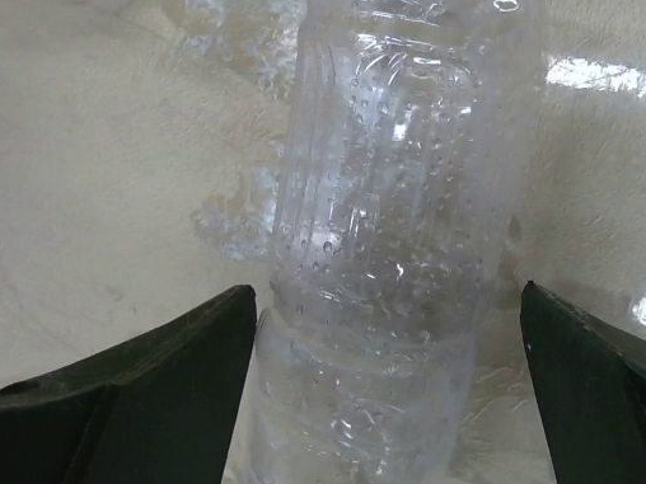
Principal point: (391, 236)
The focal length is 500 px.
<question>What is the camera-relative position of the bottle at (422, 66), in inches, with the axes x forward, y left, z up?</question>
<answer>5.5, -0.3, 1.9</answer>
